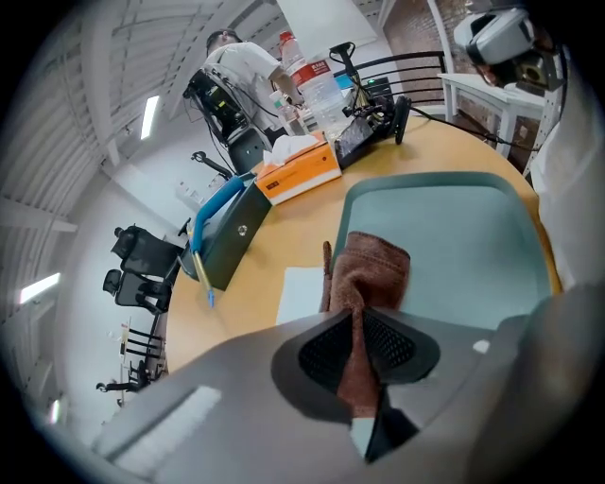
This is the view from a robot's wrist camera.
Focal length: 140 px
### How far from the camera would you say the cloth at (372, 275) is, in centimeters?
12.2 cm

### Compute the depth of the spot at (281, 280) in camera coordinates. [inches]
7.7 in

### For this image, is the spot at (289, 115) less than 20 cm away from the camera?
no

